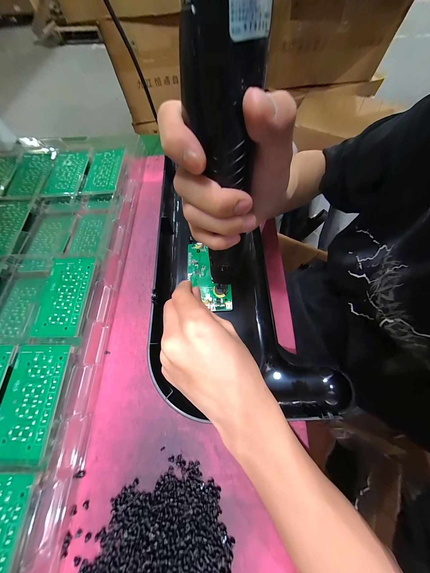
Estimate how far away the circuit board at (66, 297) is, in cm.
25.4
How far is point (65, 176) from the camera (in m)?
0.350
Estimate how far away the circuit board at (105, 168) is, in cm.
34.9
